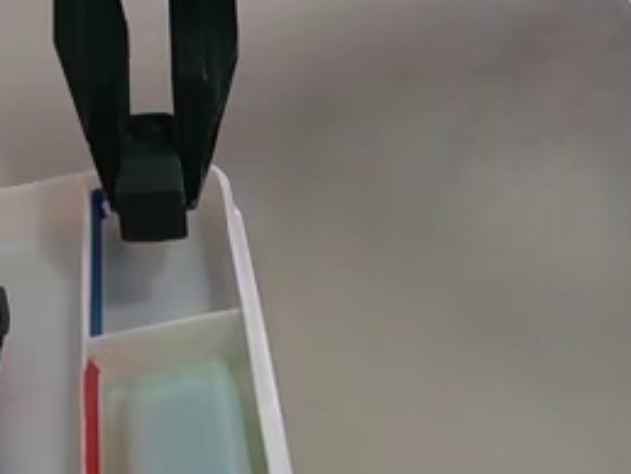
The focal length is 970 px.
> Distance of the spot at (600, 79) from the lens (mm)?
Looks like 299 millimetres.
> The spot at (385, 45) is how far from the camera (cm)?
About 32.3 centimetres from the camera.
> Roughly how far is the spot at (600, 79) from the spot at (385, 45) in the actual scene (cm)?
About 7.0 centimetres, straight-line.
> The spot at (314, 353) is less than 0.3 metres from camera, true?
yep
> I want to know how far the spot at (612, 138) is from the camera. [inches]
It's about 11.0 inches away.
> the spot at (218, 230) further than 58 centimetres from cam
nope
